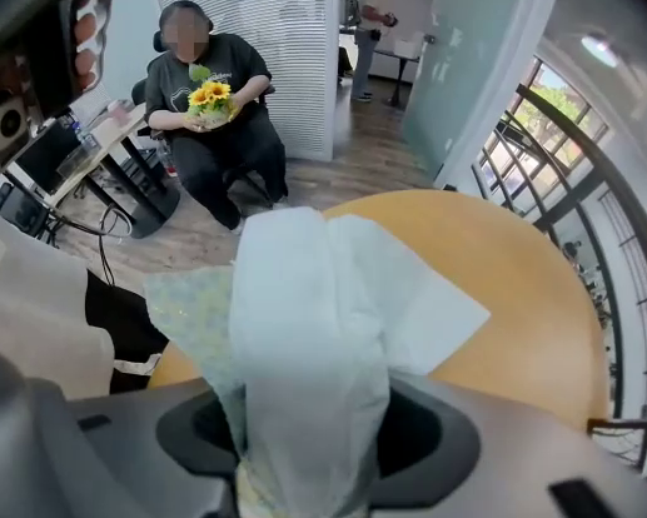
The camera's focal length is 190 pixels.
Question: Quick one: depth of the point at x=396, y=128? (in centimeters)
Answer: 175 centimeters

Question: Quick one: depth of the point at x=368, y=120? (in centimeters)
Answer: 182 centimeters

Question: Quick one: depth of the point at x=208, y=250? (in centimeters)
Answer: 112 centimeters

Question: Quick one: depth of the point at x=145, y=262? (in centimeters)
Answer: 108 centimeters

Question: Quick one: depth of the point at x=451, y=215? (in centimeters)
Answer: 26 centimeters

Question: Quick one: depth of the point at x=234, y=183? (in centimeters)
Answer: 137 centimeters

